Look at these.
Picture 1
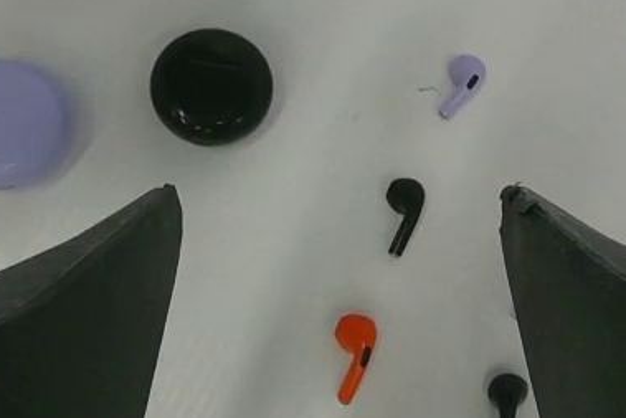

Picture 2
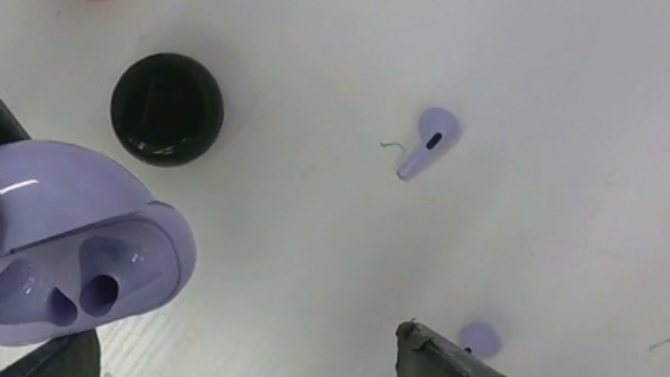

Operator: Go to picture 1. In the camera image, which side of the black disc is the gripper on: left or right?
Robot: Right
